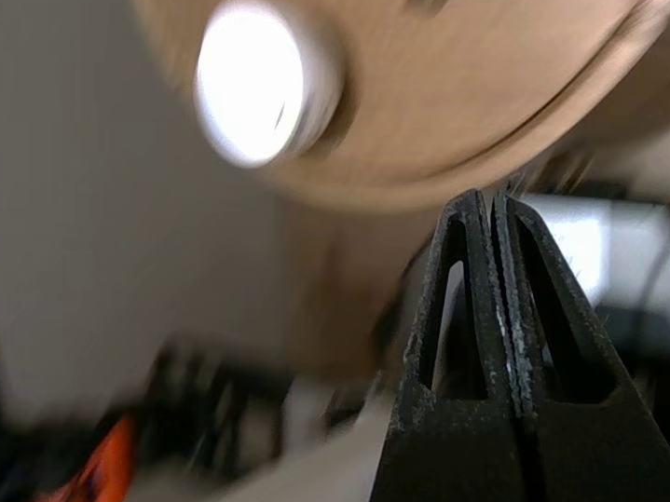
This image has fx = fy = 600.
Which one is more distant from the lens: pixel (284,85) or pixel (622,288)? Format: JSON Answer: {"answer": "pixel (622,288)"}
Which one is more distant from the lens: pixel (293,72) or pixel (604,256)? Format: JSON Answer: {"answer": "pixel (604,256)"}
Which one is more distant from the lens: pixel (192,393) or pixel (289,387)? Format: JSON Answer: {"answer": "pixel (192,393)"}
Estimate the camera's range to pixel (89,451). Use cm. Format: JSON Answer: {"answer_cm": 62.0}
